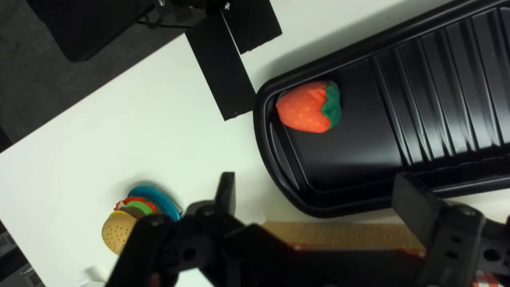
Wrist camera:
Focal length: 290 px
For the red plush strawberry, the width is 5.6 centimetres.
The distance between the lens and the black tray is 29.9 centimetres.
